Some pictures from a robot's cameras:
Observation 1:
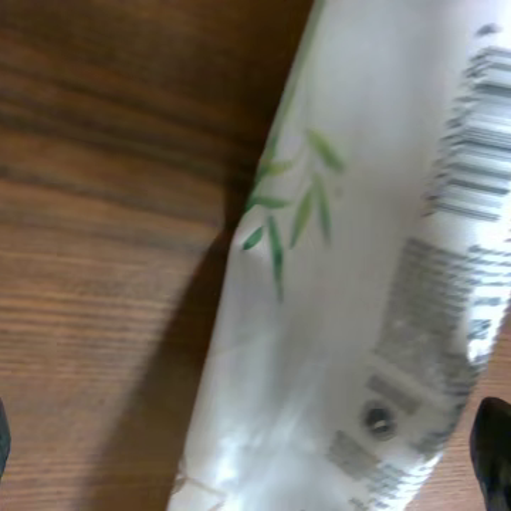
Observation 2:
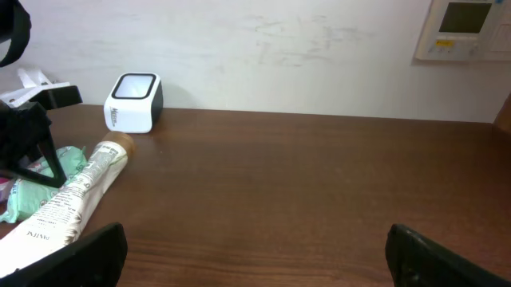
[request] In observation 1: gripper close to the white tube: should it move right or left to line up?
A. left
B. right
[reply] B
